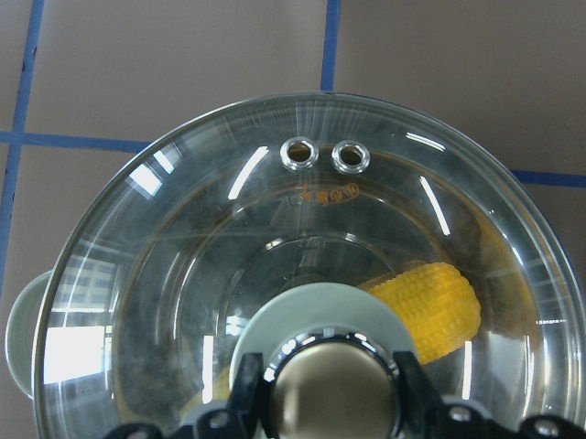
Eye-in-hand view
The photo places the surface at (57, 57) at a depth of 14 inches.
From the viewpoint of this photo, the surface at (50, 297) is 7 inches away.
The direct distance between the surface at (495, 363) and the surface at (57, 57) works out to 15 inches.
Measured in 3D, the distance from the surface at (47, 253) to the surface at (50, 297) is 7 inches.
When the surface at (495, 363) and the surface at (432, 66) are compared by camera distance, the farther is the surface at (432, 66).
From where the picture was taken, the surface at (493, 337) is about 9 inches away.
